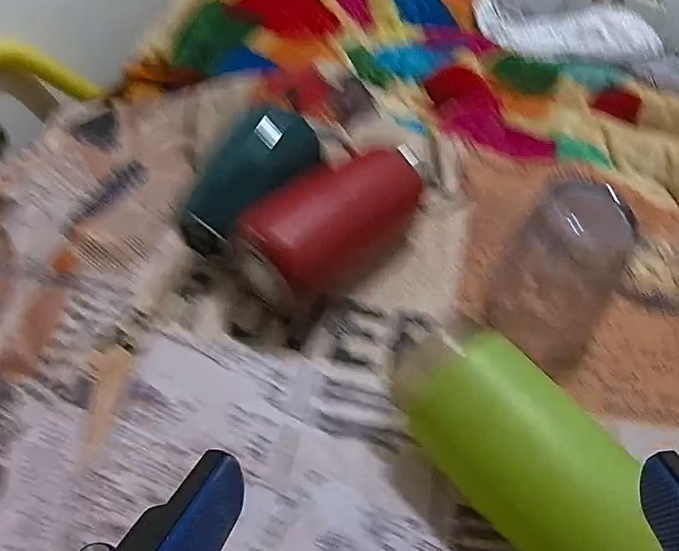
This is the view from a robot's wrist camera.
larger camera distance the point at (444, 155) or the point at (473, 476): the point at (444, 155)
larger camera distance the point at (191, 62) or the point at (165, 428): the point at (191, 62)
larger camera distance the point at (269, 316) or the point at (422, 392): the point at (269, 316)
